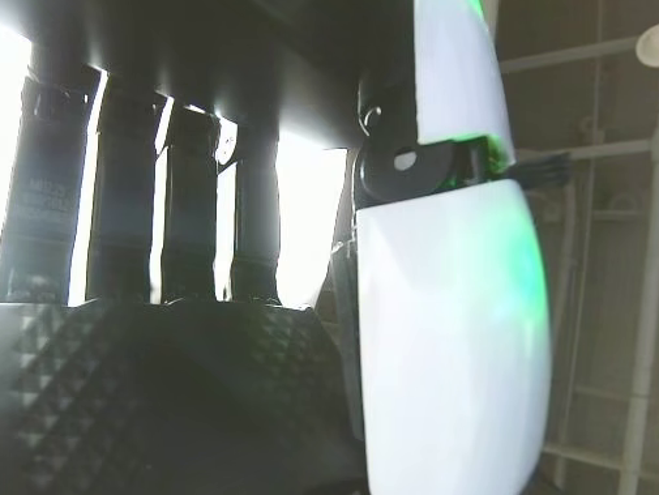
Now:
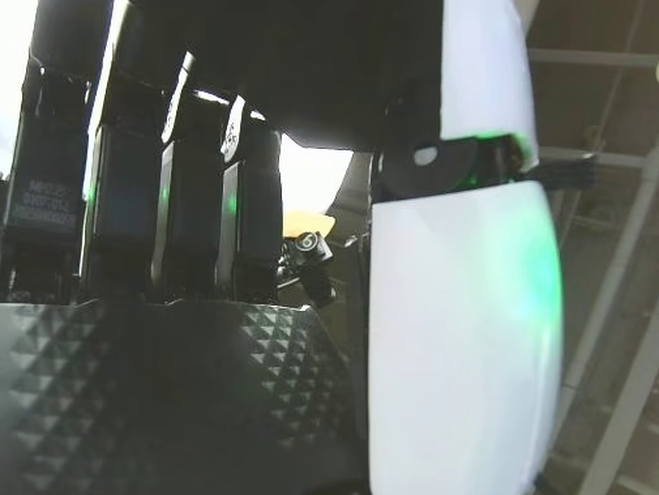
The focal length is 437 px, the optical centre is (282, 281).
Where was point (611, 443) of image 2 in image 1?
out of view
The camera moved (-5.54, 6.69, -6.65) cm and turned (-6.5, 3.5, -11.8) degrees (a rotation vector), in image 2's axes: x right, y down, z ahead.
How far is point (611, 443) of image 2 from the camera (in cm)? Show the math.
Match in image 1: out of view, so can't triangulate
Depth by eye ≈ 191.9 cm
